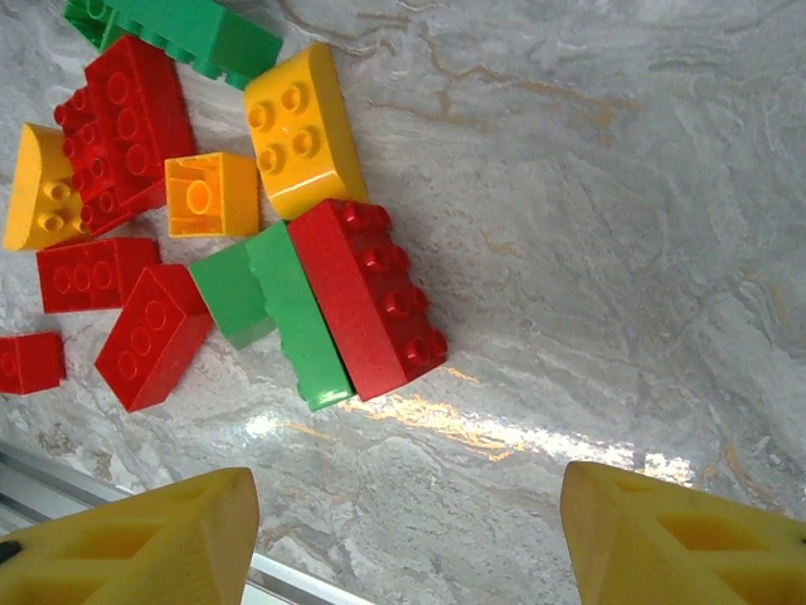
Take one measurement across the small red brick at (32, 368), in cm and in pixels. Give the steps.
True size ≈ 3.2 cm
Endpoints: (32, 334), (32, 392)
Apparent size = 392 − 334 = 58 px
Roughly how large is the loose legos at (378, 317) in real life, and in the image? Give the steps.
True size ≈ 6.2 cm
Endpoints: (324, 201), (408, 382)
Apparent size = √((408 − 324)² + (382 − 201)²) = 200 px
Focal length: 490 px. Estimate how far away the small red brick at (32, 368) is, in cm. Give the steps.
Distance = focal length × true size ÷ apparent size = 490 × 3.2 ÷ 58 = 27.0 cm
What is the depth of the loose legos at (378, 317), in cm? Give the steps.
Distance = focal length × true size ÷ apparent size = 490 × 6.2 ÷ 200 = 15.2 cm
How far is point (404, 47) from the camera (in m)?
0.172
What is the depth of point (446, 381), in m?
0.178
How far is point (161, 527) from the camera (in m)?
0.069
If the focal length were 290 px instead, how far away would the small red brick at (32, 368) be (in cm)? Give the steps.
Distance = focal length × true size ÷ apparent size = 290 × 3.2 ÷ 58 = 16.0 cm
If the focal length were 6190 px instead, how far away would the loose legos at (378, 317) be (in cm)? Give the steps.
Distance = focal length × true size ÷ apparent size = 6190 × 6.2 ÷ 200 = 191.9 cm
